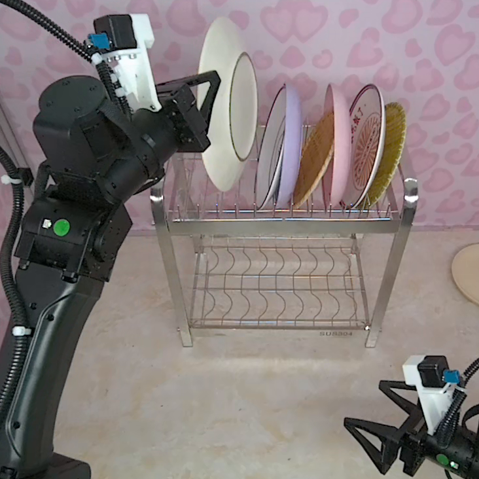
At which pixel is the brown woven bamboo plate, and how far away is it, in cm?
(313, 154), 86.3 cm
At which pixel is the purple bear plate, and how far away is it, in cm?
(293, 127), 69.8 cm
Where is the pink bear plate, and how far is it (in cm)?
(333, 194), 74.4 cm
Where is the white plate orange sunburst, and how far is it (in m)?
(366, 118), 0.823 m
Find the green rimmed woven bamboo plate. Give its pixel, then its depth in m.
(396, 151), 0.724 m
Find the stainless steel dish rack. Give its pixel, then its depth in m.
(231, 267), 1.103 m
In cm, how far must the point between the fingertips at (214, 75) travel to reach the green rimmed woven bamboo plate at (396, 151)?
30.2
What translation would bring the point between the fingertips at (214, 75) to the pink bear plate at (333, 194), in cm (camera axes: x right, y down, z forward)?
16.3, 10.9, 17.7
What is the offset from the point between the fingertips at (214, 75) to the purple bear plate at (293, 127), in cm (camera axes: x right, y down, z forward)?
10.0, 2.1, 13.2
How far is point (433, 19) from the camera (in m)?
0.882
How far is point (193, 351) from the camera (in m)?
1.013
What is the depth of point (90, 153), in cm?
42.5
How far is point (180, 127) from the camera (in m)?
0.505
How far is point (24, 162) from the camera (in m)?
1.081
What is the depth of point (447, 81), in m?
0.976
